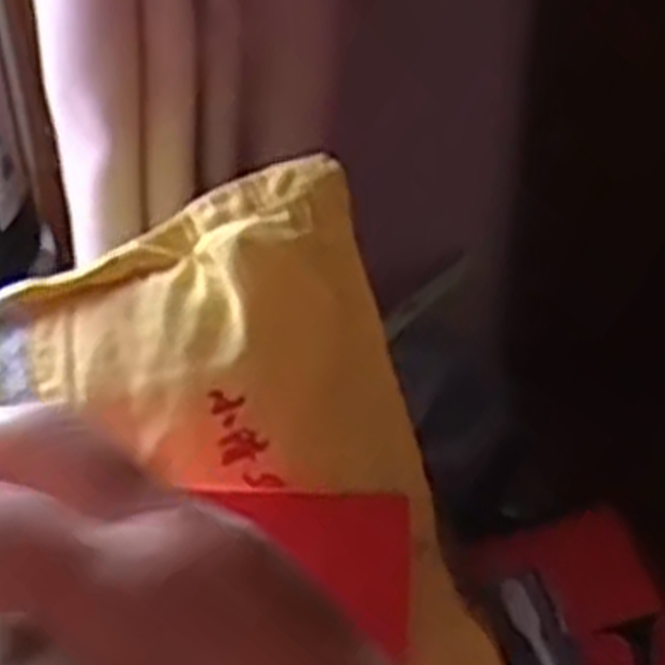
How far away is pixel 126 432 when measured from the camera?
18.18 inches

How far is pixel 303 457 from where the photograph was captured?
467mm

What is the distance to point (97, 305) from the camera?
47.1 cm

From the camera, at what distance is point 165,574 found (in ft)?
0.83

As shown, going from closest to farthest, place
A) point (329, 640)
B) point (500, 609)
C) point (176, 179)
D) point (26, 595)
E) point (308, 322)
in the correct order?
point (26, 595) < point (329, 640) < point (308, 322) < point (176, 179) < point (500, 609)

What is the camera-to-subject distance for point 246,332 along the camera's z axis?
17.88 inches

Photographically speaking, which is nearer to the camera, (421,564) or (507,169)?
(421,564)

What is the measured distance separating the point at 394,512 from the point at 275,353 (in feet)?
0.25

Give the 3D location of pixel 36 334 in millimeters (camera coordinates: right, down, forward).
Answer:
(-105, 1, 477)

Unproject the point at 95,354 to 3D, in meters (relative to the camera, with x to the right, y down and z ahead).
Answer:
(-0.083, 0.008, 0.465)

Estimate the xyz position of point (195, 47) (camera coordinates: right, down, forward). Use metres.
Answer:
(-0.050, -0.104, 0.501)

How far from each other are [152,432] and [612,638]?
275 millimetres

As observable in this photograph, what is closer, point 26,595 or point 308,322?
point 26,595

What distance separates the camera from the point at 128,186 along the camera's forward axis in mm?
525

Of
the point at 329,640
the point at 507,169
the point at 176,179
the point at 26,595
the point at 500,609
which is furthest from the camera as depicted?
the point at 507,169

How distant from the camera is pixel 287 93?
53.8 cm

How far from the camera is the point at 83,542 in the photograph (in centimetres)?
25.0

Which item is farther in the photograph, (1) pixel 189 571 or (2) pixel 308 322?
(2) pixel 308 322

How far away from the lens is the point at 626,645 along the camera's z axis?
2.017 ft

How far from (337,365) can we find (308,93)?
0.432 ft

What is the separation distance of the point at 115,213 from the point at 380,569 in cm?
17.7

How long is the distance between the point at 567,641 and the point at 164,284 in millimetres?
273

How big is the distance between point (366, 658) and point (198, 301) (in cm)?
20.4
